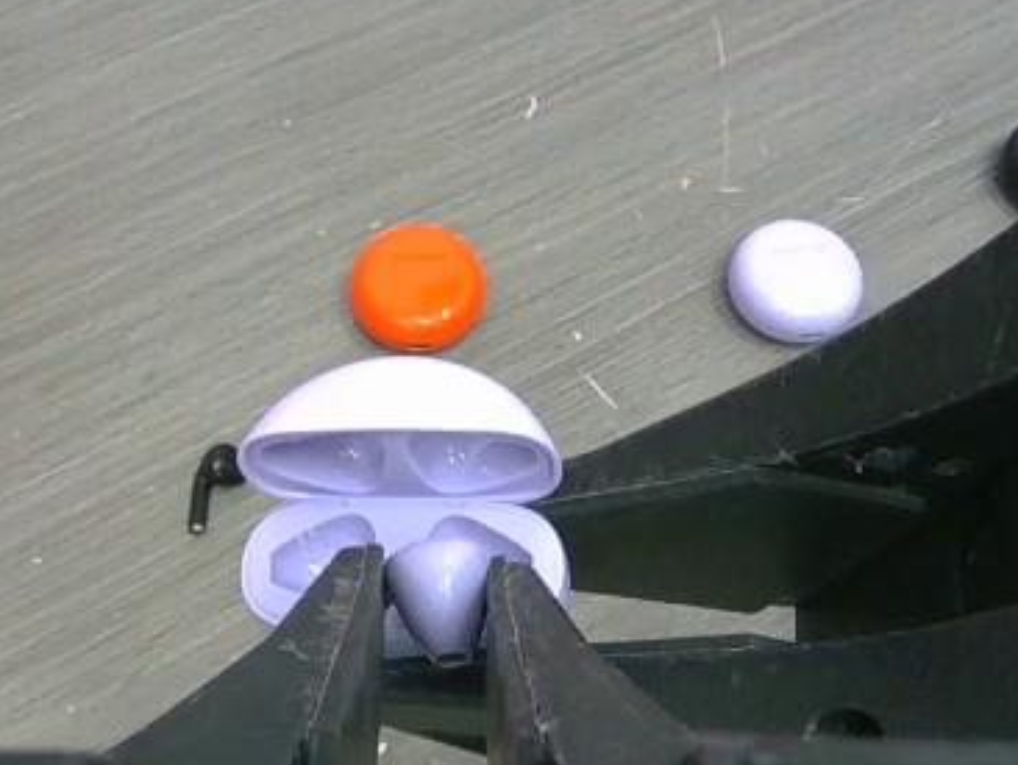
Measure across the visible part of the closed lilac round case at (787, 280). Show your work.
Physical span ≈ 4.9 cm
Edge pixels: (727, 280), (863, 280)
Span in pixels = 863 − 727 = 136 px
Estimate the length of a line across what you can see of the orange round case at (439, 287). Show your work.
Physical span ≈ 5.0 cm
Edge pixels: (349, 287), (488, 287)
Span in pixels = 488 − 349 = 139 px
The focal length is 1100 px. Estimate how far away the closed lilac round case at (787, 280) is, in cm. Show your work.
Distance from the camera = focal length × physical span ÷ span in pixels = 1100 × 4.9 ÷ 136 = 39.6 cm
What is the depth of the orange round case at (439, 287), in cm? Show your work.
Distance from the camera = focal length × physical span ÷ span in pixels = 1100 × 5.0 ÷ 139 = 39.6 cm
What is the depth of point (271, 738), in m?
0.09
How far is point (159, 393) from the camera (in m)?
0.39
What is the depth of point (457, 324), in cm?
39.2
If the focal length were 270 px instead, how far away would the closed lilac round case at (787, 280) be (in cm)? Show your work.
Distance from the camera = focal length × physical span ÷ span in pixels = 270 × 4.9 ÷ 136 = 9.7 cm
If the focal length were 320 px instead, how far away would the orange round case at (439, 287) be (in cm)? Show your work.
Distance from the camera = focal length × physical span ÷ span in pixels = 320 × 5.0 ÷ 139 = 11.5 cm
